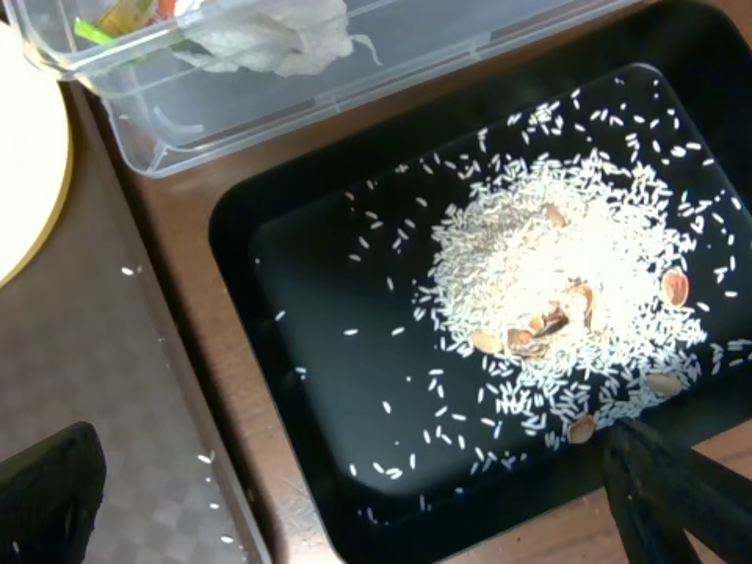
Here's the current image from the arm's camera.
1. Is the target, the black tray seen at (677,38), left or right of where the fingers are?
Right.
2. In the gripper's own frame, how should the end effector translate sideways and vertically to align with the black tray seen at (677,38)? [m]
0.170 meters right, then 0.077 meters up.
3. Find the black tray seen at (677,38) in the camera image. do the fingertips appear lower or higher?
Lower.
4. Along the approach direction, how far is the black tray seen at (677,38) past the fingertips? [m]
Approx. 0.216 meters.
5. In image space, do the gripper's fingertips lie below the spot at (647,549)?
No.
